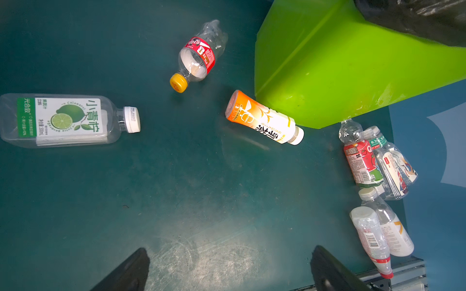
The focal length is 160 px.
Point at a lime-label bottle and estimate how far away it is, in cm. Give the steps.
Position in the image: (60, 118)
Edges: (69, 145), (70, 95)
Span in pixels = √((70 - 69)² + (145 - 95)²) = 50 px
Physical span ≈ 6.9 cm
Depth = focal length · physical span / span in pixels = 160 · 6.9 / 50 = 22.1 cm
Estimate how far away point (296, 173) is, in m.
0.413
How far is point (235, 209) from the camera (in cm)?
34.2
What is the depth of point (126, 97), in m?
0.298
